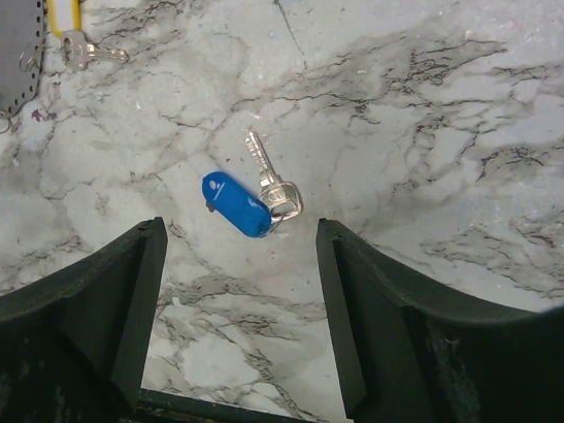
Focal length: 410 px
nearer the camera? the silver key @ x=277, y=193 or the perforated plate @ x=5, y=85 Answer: the silver key
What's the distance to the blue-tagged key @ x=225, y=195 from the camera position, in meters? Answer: roughly 0.24 m
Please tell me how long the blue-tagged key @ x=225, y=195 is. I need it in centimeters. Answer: roughly 5 cm
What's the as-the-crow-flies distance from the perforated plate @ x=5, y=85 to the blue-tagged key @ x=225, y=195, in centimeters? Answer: roughly 19 cm
